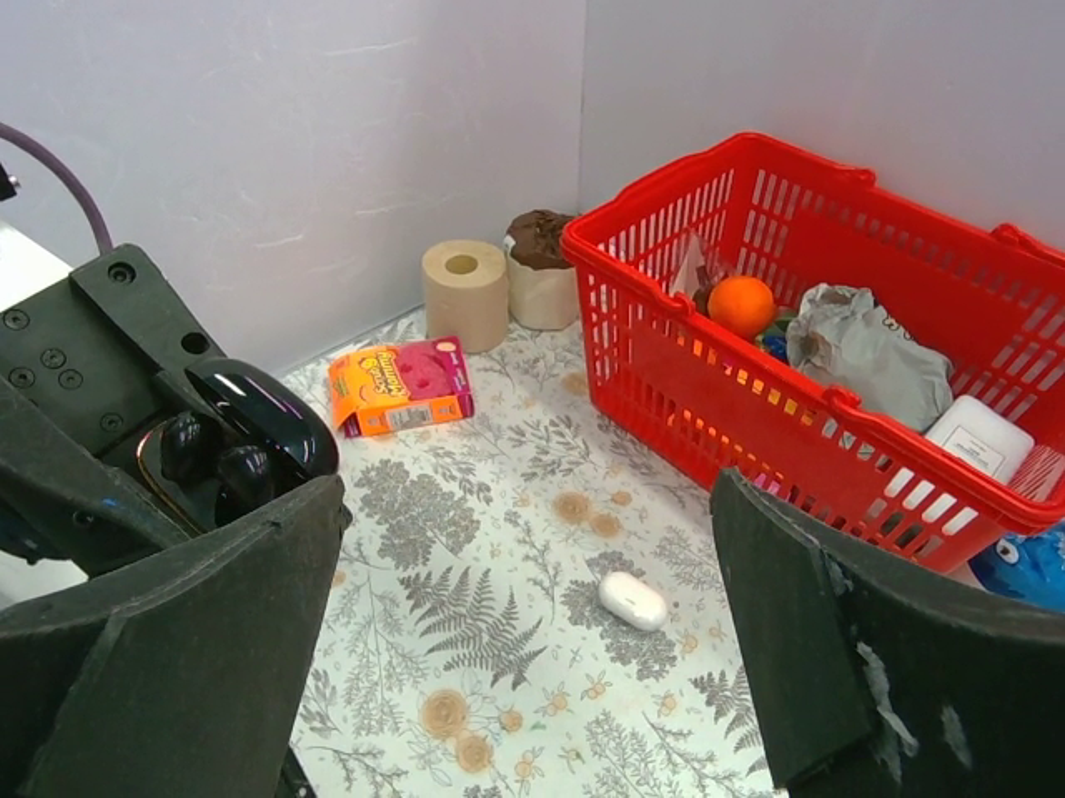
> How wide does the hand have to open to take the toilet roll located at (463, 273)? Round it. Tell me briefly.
10 cm, roughly.
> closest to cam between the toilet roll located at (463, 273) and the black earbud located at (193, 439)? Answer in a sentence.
The black earbud is the nearer one.
